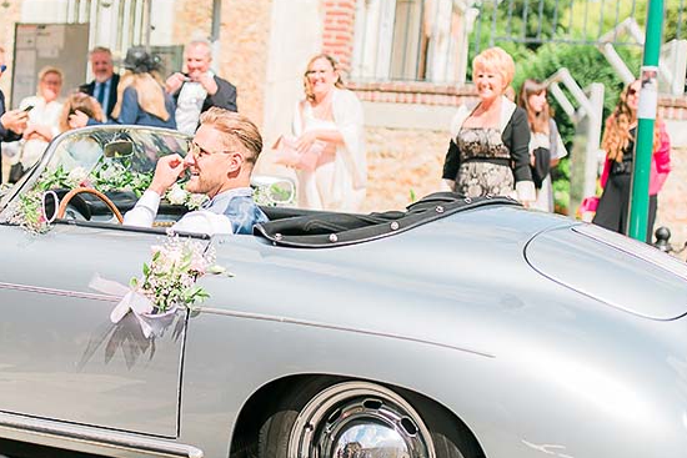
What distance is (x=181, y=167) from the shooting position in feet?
16.9

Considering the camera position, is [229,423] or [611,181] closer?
[229,423]

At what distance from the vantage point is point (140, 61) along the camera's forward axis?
9.83 m

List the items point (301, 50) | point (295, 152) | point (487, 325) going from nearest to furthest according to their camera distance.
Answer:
1. point (487, 325)
2. point (295, 152)
3. point (301, 50)

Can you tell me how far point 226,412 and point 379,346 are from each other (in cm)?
59

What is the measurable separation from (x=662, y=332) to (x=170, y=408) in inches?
61.8

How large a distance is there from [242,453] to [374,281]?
2.44 feet

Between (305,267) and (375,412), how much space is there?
537mm

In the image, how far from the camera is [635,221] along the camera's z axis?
11.3 m

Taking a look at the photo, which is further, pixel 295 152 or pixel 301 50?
pixel 301 50

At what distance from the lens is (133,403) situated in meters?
4.33

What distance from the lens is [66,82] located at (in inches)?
581

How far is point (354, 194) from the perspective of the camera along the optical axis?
861 centimetres

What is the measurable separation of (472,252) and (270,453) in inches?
36.2

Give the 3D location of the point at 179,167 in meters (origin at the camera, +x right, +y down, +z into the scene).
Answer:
(-0.66, -0.25, 5.18)

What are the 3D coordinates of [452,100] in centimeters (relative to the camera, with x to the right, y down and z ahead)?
(118, -140, 1430)

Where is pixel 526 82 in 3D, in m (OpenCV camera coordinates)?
(1.34, -1.08, 9.80)

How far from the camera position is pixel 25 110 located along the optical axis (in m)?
10.3

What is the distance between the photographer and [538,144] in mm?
9949

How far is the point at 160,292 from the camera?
4283 millimetres

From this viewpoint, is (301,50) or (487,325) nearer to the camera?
(487,325)

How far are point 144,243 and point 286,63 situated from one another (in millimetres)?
10778

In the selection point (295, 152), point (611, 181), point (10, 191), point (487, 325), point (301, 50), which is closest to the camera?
point (487, 325)
